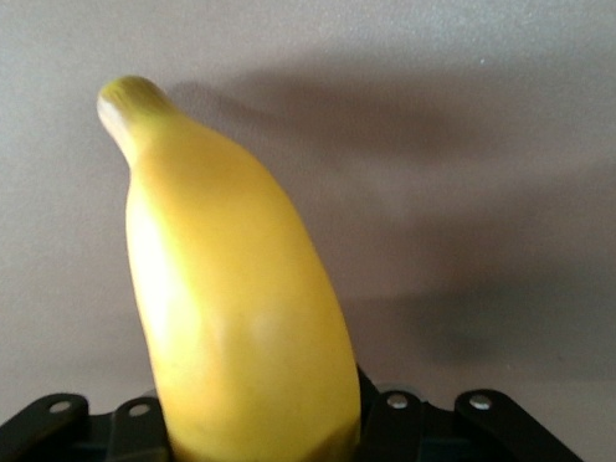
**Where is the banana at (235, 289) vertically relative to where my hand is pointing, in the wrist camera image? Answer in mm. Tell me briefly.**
Moving 49 millimetres up aligns it.

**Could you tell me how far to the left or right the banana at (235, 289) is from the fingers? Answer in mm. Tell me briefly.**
Maybe 6 millimetres to the left.

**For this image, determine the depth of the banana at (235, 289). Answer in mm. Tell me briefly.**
It's roughly 89 millimetres from the lens.

